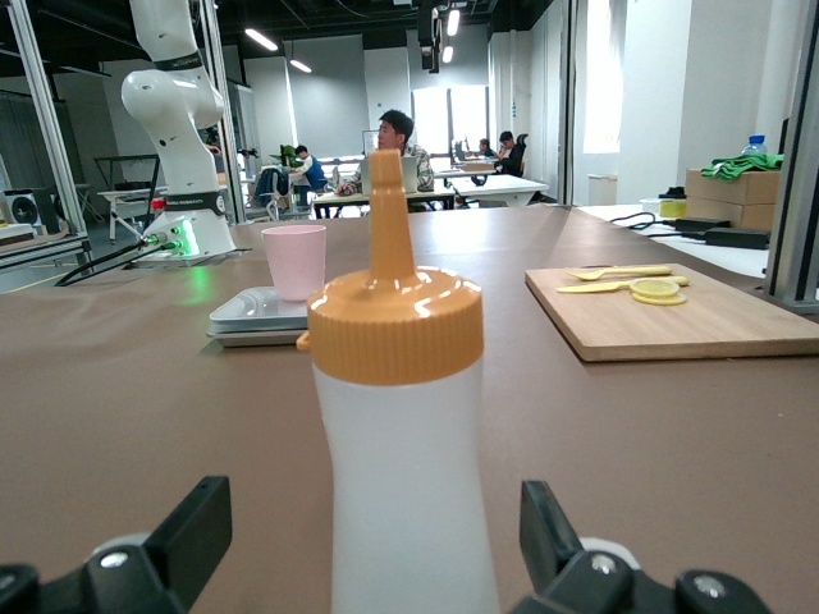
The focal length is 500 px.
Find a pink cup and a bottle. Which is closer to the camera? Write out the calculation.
Pink cup: pixel (297, 248), depth: about 56.8 cm
Bottle: pixel (393, 339), depth: about 12.8 cm
Depths: 12.8 < 56.8
Closer to the camera: bottle
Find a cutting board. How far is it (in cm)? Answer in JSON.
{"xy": [723, 322], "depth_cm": 50.6}
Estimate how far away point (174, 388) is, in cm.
46.8
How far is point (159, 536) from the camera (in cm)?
11.5
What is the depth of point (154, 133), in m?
1.019
